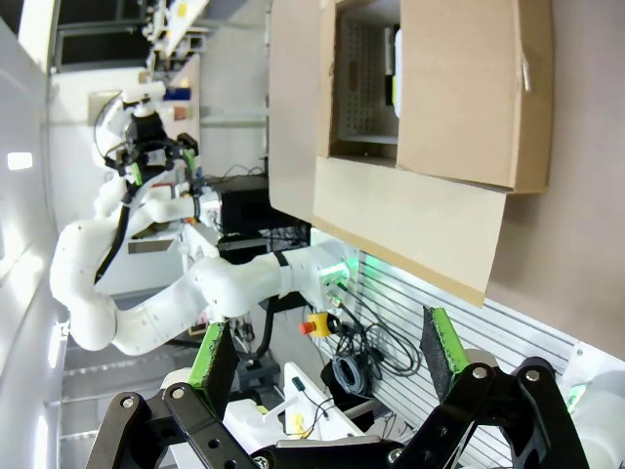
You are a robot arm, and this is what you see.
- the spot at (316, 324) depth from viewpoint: 90.1 centimetres
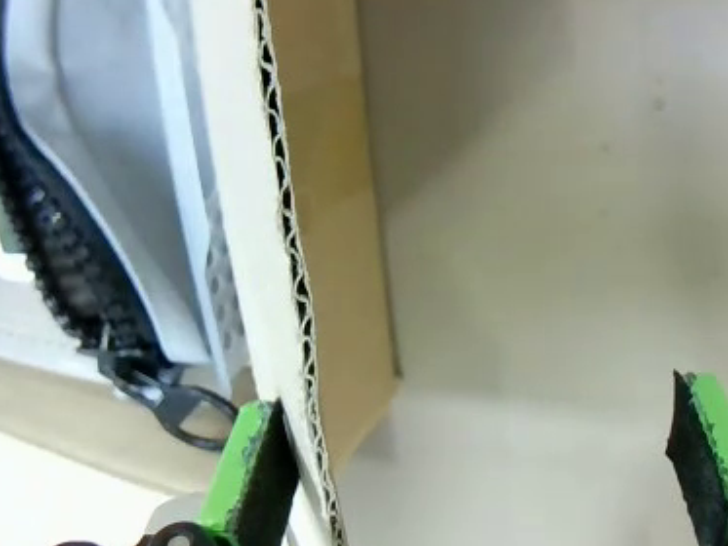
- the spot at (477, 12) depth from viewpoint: 25.9 centimetres
